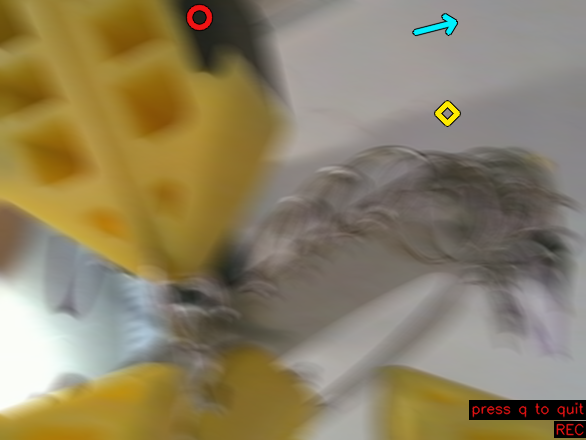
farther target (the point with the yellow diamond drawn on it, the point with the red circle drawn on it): point with the yellow diamond drawn on it
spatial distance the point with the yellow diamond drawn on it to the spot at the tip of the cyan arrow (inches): 4.8
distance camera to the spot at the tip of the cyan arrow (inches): 22.4
